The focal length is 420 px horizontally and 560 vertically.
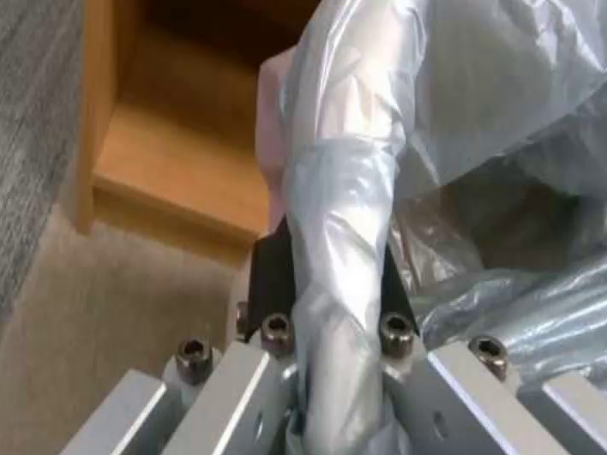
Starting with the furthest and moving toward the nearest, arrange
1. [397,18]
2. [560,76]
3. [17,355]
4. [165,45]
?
[165,45] → [17,355] → [560,76] → [397,18]

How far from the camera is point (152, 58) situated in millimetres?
453

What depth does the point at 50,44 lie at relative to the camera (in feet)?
1.616

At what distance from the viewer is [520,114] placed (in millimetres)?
144

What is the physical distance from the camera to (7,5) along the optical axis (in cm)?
49.0

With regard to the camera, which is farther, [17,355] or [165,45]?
[165,45]

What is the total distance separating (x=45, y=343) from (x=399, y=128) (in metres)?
0.353

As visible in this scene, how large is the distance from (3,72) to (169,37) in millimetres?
186

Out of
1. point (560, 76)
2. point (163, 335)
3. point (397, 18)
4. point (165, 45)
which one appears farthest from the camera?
point (165, 45)

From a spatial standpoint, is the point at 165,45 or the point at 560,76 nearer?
the point at 560,76

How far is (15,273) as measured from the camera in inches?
14.13

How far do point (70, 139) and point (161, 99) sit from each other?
11.2 cm

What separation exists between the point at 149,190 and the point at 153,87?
4.17 inches

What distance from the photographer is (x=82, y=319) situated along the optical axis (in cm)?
36.7

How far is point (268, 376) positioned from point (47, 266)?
1.211ft

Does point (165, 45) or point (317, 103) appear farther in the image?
point (165, 45)

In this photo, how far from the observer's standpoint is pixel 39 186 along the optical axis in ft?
1.329

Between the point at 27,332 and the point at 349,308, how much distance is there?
1.160 ft

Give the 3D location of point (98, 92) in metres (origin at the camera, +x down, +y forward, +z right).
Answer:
(-0.079, 0.316, -0.160)

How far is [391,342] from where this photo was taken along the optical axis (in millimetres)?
95

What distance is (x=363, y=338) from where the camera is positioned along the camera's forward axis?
0.306ft

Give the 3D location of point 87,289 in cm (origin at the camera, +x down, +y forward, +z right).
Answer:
(4.3, 38.0, -20.2)

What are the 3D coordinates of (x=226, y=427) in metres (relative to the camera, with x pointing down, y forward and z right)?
(0.026, 0.073, -0.013)
